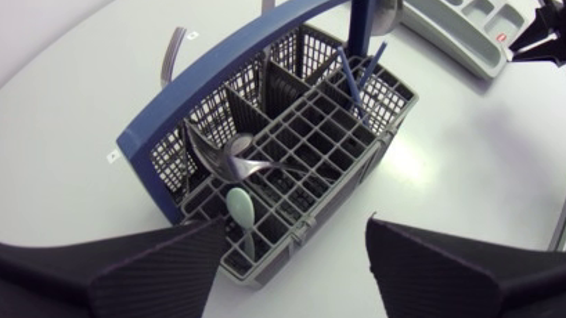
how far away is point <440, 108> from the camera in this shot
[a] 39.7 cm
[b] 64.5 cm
a
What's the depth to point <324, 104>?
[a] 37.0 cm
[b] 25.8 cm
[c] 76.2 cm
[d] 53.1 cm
b
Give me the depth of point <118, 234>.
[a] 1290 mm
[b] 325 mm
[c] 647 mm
b
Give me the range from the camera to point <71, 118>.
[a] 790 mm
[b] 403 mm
b
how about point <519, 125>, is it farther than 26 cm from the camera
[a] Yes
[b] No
a
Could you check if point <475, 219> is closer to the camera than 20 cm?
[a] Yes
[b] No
b
